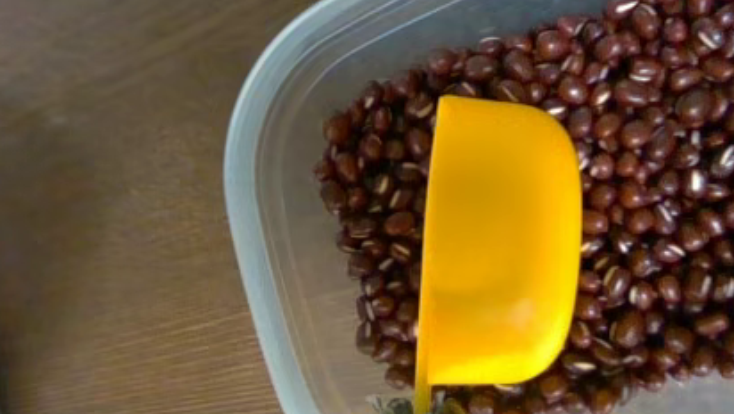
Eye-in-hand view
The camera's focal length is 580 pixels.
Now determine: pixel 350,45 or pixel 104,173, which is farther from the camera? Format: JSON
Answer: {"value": "pixel 104,173"}
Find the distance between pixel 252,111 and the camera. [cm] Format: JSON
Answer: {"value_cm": 13.3}
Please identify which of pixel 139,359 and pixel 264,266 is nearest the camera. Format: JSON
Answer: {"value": "pixel 264,266"}
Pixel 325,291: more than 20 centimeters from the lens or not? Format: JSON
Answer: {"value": false}
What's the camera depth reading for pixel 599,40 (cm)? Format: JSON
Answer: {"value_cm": 13.6}
